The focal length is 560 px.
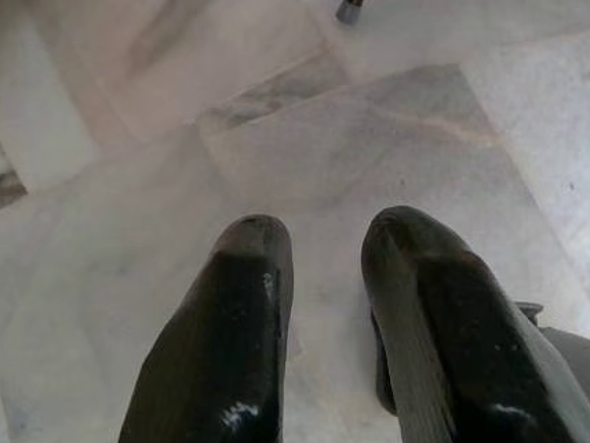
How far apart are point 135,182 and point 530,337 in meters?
0.691

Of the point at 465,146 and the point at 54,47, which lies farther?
the point at 54,47

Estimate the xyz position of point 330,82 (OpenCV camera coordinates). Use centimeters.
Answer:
(4.3, -17.4, 69.7)

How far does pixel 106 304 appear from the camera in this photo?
711 mm

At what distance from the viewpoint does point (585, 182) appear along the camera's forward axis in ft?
2.183

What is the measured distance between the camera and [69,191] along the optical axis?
0.723m

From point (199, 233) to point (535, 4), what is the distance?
1.658 feet

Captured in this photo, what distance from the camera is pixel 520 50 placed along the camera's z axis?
682 millimetres

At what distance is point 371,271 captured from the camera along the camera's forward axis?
3.84 inches

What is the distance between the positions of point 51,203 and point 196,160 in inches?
7.86

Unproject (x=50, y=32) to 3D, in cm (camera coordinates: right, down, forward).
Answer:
(-33.4, -25.8, 74.9)

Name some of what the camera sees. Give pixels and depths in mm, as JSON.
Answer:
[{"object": "pale marble floor", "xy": [120, 210], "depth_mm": 715}]

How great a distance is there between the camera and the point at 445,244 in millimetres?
80

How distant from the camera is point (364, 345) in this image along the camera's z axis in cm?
67.0

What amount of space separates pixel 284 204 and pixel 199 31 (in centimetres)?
25.6

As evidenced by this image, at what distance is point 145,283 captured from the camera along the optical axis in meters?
0.707
